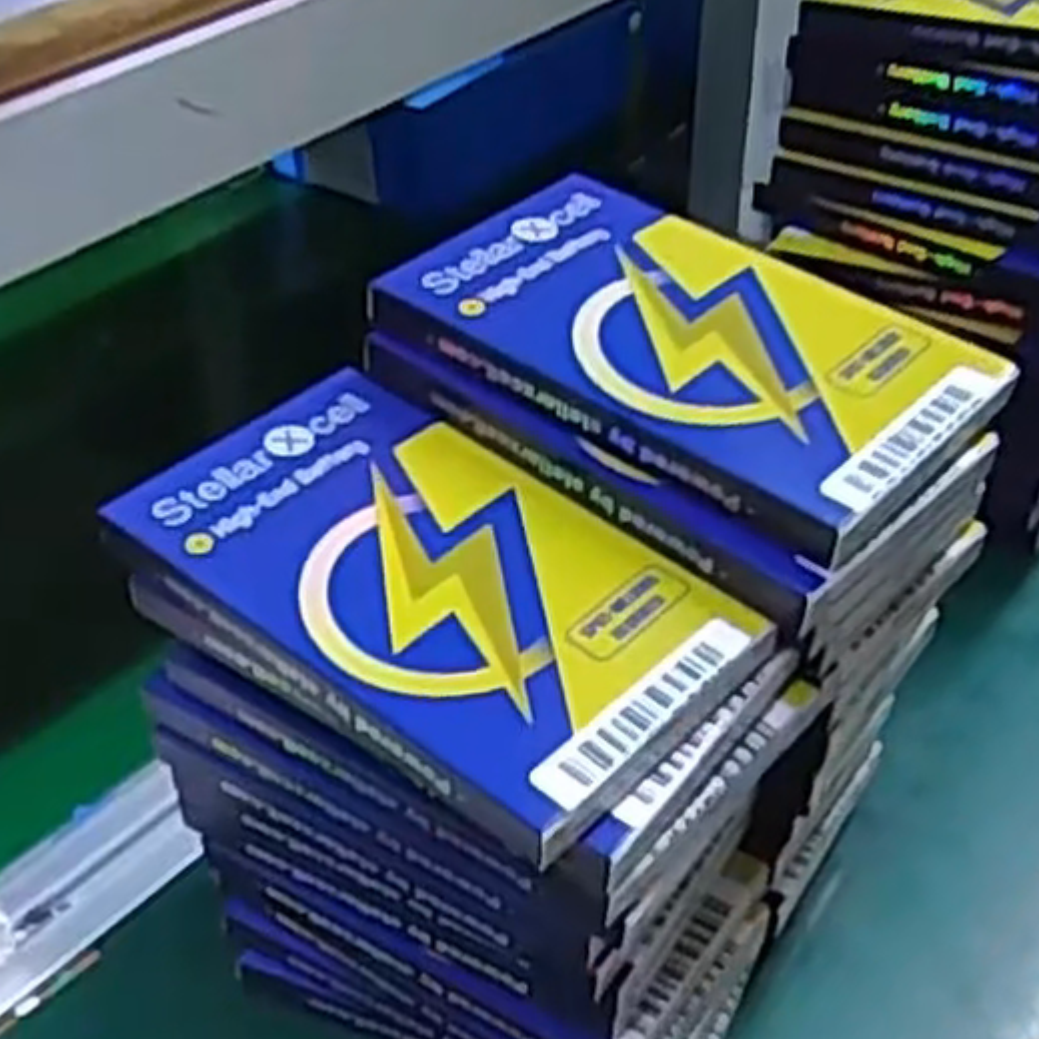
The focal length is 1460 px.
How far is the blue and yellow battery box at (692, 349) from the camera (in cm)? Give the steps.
Edges: (457, 234), (938, 472)
Physical span ≈ 12.7 cm
Span in the image = √((938 - 457)² + (472 - 234)²) = 537 px
Distance = focal length × physical span / span in the image = 1460 × 12.7 / 537 = 34.5 cm
